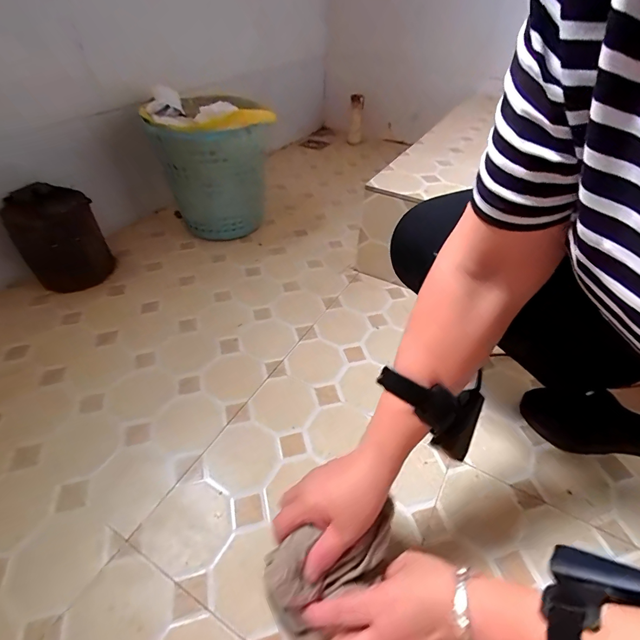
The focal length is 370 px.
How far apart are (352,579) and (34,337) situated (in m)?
0.617

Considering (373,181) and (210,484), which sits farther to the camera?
(373,181)

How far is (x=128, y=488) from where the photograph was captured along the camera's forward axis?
18.53 inches

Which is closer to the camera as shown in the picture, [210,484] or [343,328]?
[210,484]

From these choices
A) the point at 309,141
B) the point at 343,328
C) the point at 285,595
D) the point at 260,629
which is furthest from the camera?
the point at 309,141

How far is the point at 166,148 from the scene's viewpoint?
2.312 feet

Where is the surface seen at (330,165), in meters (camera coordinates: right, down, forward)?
(0.035, -0.518, 1.232)

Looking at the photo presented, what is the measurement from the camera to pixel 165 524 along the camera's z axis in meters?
0.434

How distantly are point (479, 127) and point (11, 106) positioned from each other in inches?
43.63

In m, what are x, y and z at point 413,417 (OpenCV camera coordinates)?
(0.086, 0.090, 0.338)

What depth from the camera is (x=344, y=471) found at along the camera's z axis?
1.156 ft

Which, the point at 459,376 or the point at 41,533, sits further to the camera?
the point at 41,533

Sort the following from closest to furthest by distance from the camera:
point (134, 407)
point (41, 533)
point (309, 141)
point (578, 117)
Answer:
point (578, 117) < point (41, 533) < point (134, 407) < point (309, 141)

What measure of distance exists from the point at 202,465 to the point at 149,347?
0.244 meters

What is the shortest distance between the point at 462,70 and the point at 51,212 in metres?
1.781

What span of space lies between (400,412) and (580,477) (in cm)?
32.7

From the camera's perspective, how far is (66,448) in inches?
19.75

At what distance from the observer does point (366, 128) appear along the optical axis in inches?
54.68

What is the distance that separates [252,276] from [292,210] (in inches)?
12.04

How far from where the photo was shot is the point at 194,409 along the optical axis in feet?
1.814

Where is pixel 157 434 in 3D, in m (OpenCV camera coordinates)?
(-0.229, 0.162, 0.519)

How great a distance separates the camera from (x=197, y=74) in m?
0.905

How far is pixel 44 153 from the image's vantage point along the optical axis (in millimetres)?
683
